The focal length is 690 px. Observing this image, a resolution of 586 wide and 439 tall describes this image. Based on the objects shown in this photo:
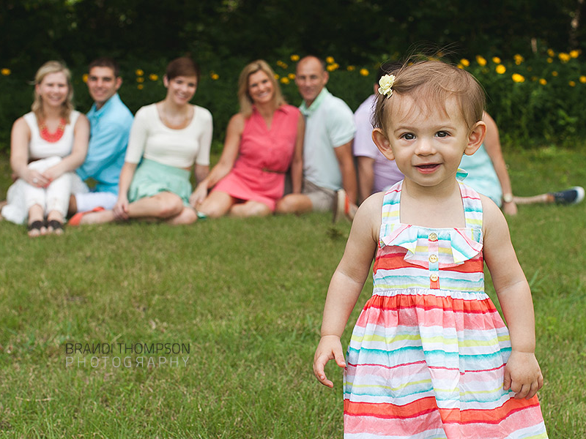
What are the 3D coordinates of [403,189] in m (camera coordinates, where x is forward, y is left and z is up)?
(1.80, -0.29, 0.08)

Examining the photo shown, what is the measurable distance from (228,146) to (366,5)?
704cm

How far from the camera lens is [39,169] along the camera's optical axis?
587 centimetres

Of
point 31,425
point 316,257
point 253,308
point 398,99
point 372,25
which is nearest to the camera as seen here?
point 398,99

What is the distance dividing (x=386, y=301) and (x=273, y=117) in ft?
15.7

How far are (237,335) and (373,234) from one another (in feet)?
5.00

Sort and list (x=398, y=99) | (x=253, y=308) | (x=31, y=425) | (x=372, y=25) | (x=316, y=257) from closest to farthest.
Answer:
(x=398, y=99)
(x=31, y=425)
(x=253, y=308)
(x=316, y=257)
(x=372, y=25)

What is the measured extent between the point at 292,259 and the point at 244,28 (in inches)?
344

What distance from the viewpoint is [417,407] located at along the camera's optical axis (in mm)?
1729

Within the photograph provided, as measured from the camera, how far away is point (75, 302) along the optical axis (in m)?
3.57

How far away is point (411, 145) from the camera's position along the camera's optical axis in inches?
65.6

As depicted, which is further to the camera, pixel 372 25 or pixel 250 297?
pixel 372 25

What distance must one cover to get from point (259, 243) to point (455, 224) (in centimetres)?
314

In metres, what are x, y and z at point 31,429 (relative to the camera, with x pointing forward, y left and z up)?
(2.40, 0.92, -0.74)

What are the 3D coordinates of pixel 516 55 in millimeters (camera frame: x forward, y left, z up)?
(10495, -3407, 2500)

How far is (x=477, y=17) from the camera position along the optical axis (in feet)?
39.0

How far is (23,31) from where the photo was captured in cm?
1136

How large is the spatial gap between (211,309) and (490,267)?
6.51 feet

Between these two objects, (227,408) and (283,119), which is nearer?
(227,408)

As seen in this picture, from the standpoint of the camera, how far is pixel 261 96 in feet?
20.3

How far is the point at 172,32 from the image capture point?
41.1 feet

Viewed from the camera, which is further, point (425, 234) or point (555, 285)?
point (555, 285)

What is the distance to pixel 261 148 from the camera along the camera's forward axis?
6323mm
